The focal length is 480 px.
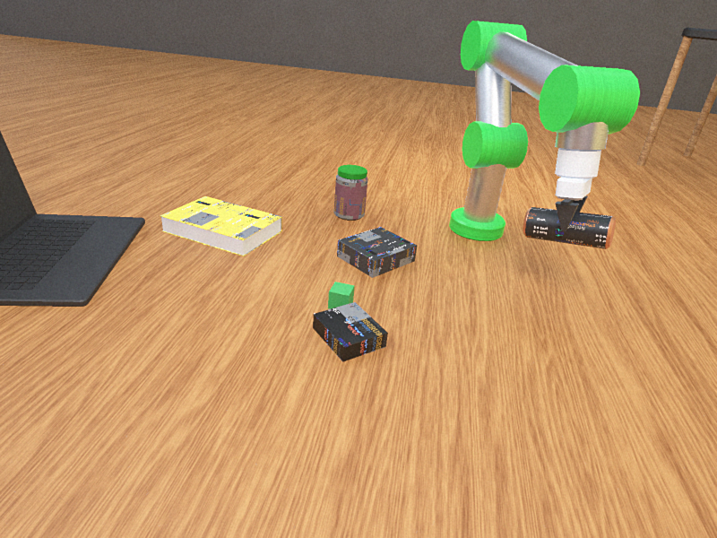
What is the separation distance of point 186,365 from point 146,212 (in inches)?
21.28

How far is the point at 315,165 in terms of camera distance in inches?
57.46

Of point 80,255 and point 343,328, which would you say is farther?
point 80,255

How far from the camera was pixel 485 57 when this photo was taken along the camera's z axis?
0.979m

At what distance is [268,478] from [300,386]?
0.141 metres

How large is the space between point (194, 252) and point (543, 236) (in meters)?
0.633

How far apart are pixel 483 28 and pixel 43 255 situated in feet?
3.051

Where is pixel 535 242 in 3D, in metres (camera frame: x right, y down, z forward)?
(0.401, -0.060, 1.089)

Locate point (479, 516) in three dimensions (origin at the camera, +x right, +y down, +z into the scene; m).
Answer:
(0.122, 0.248, 0.483)

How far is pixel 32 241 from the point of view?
0.874 m

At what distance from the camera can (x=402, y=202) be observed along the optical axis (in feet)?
4.085

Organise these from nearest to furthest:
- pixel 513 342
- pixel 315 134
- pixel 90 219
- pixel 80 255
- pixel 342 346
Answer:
1. pixel 342 346
2. pixel 513 342
3. pixel 80 255
4. pixel 90 219
5. pixel 315 134

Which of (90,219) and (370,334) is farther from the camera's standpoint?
(90,219)

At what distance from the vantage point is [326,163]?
4.873 feet

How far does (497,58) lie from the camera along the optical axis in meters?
0.924

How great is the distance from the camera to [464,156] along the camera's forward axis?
1049mm

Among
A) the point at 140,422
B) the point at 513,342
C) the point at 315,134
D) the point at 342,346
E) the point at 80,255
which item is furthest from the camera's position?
the point at 315,134

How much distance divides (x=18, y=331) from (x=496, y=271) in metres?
0.802

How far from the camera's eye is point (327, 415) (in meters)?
0.583

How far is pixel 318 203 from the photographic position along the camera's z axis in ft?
3.908

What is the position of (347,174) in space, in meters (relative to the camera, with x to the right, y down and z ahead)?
(-0.025, -0.208, 1.056)

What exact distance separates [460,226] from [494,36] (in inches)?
15.34

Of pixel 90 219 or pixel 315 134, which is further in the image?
pixel 315 134
